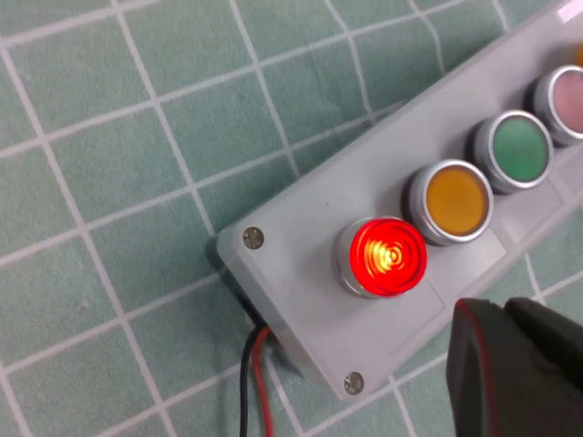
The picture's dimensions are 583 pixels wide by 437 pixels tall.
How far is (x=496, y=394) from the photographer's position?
0.081 meters

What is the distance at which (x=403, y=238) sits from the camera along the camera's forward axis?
167 millimetres

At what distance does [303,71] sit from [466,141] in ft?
0.297

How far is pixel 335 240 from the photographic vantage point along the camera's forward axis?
0.180 m

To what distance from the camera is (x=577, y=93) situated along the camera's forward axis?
199mm

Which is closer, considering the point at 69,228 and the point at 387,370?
the point at 387,370

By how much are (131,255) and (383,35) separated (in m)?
0.155

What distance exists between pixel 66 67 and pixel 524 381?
0.209 meters

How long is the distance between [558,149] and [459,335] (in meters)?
0.125

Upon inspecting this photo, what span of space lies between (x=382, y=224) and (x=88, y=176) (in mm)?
125

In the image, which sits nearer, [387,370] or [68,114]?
[387,370]

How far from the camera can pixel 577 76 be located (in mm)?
199

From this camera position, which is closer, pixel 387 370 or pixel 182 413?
pixel 387 370

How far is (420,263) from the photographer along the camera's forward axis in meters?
0.167

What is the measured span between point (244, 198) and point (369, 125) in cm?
7.0

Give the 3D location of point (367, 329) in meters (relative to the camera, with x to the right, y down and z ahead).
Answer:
(0.027, 0.034, 0.179)

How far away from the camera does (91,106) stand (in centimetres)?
22.8

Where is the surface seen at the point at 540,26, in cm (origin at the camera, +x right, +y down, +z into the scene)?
(9.6, -7.5, 21.0)

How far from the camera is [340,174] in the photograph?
0.182 m

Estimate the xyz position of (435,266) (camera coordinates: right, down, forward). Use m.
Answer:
(0.051, 0.014, 0.187)

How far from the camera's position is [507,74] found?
0.663ft
